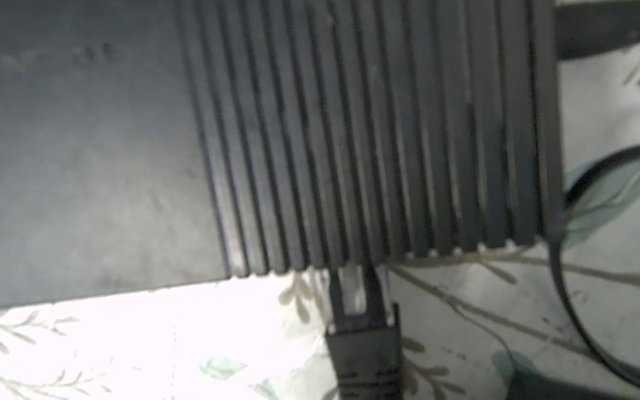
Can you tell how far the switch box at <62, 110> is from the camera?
Approx. 2.7 inches
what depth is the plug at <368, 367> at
Approx. 3.2 inches
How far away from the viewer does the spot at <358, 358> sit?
Approx. 3.2 inches
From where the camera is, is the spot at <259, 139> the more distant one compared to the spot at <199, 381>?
No
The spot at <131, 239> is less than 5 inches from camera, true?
Yes
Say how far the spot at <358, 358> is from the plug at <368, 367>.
Approx. 0.1 inches
